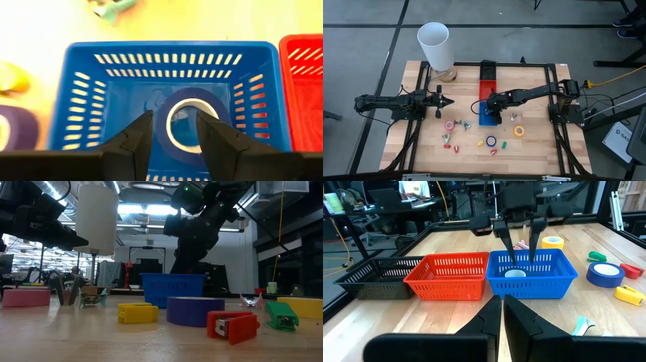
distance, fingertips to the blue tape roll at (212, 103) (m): 0.06
